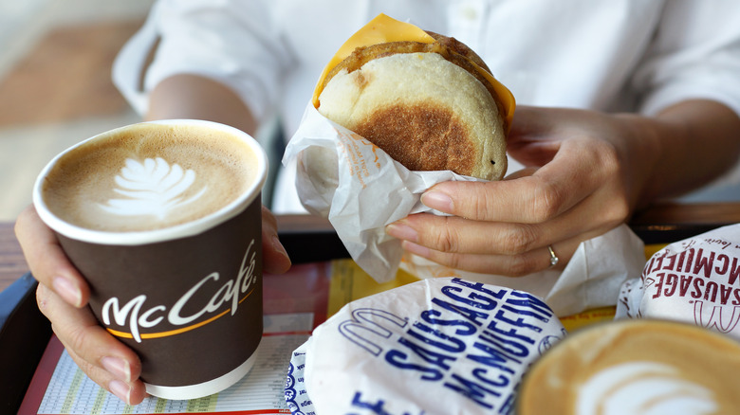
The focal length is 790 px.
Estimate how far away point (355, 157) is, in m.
0.335
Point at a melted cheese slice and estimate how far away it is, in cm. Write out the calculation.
Position in the image: (399, 34)
Edges: (344, 42), (513, 97)
Apparent span = √((513 − 344)² + (97 − 42)²) = 178 px
Actual span ≈ 8.3 cm
Depth = focal length × actual span / apparent span = 790 × 8.3 / 178 = 36.8 cm
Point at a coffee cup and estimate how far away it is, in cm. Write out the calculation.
Position in the image: (166, 244)
Edges: (124, 127), (219, 390)
Apparent span = √((219 − 124)² + (390 − 127)²) = 280 px
Actual span ≈ 11.0 cm
Depth = focal length × actual span / apparent span = 790 × 11.0 / 280 = 31.0 cm
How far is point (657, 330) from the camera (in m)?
0.258
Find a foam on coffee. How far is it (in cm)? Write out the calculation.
Position in the image: (149, 176)
Edges: (43, 193), (257, 161)
Apparent span = √((257 − 43)² + (193 − 161)²) = 216 px
Actual span ≈ 8.7 cm
Depth = focal length × actual span / apparent span = 790 × 8.7 / 216 = 31.8 cm
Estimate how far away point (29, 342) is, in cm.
37.5
